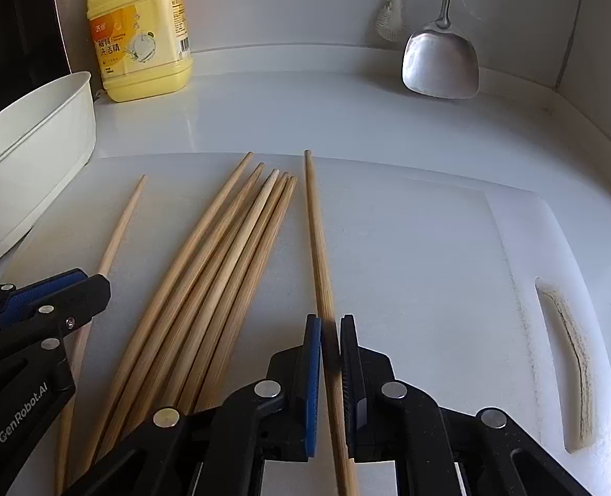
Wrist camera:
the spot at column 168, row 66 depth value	34.0 cm.
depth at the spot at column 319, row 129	26.9 cm.
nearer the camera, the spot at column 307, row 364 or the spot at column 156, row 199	The spot at column 307, row 364.
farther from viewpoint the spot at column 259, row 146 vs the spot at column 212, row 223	The spot at column 259, row 146.
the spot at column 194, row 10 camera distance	34.4 cm.
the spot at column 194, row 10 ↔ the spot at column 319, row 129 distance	30.4 cm.
